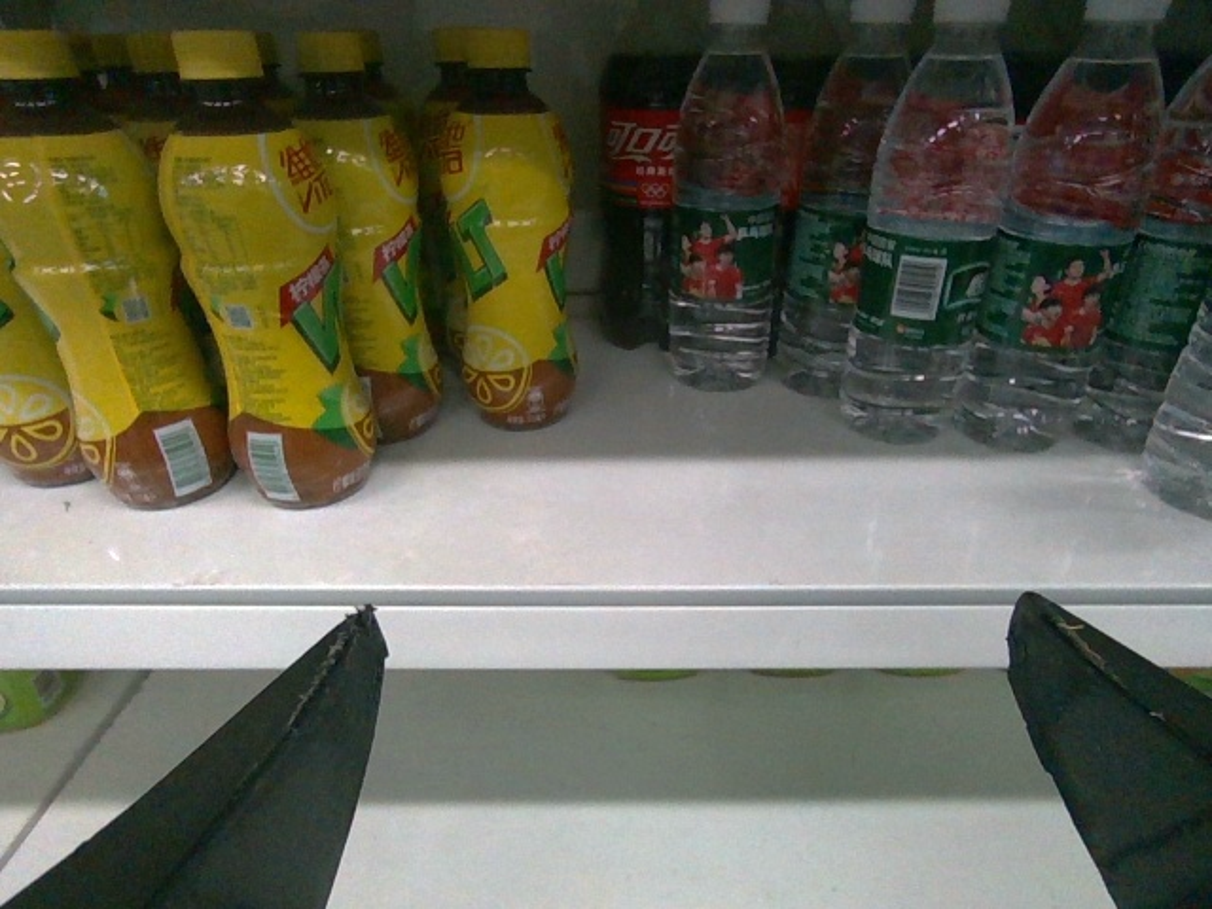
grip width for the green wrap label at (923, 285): 58 millimetres
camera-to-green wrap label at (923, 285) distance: 382 millimetres
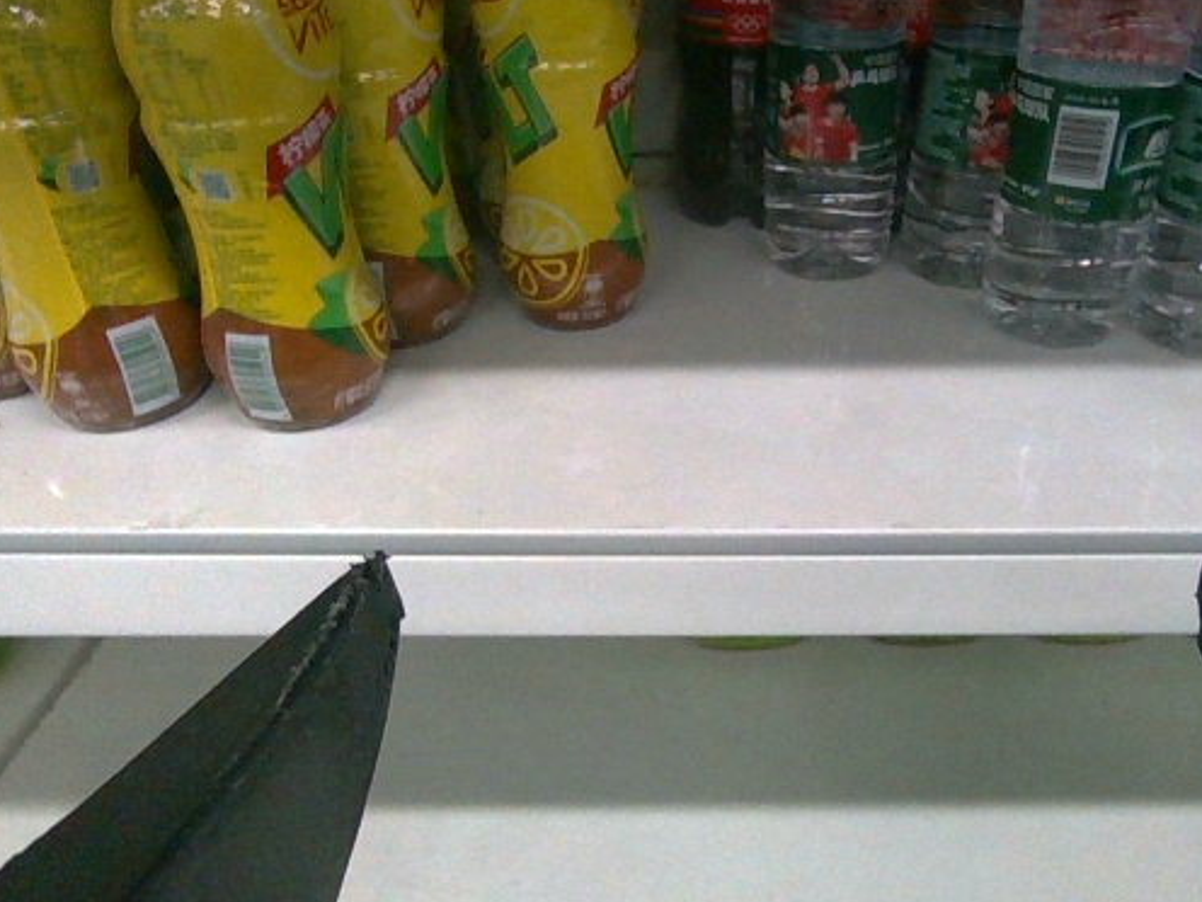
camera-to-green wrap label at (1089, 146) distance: 383 millimetres
